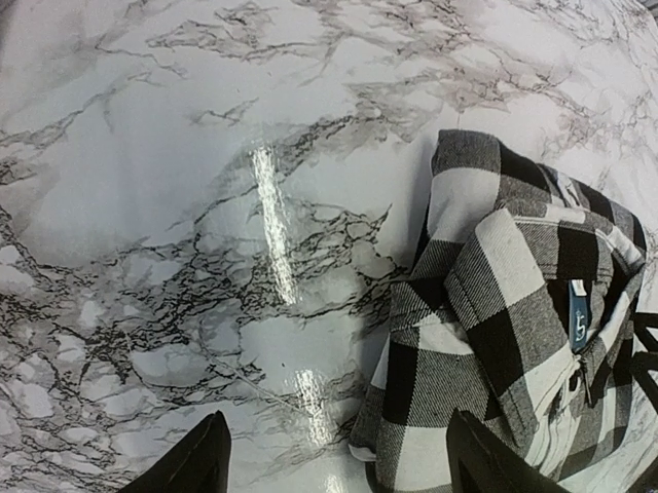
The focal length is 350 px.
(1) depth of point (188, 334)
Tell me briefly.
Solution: Roughly 15.6 cm from the viewpoint.
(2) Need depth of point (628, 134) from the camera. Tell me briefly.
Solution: 25.4 cm from the camera.
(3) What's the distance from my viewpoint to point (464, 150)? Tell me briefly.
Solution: 15.2 cm or so.
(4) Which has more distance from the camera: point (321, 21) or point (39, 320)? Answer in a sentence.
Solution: Point (321, 21), it's more distant.
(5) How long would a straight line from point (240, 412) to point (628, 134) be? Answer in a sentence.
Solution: My estimate is 41.7 cm.
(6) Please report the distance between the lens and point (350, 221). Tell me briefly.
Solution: Close to 17.7 cm.
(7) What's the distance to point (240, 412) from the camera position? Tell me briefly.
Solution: Approximately 16.2 cm.
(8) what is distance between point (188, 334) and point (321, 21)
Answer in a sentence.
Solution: The distance is about 18.7 cm.
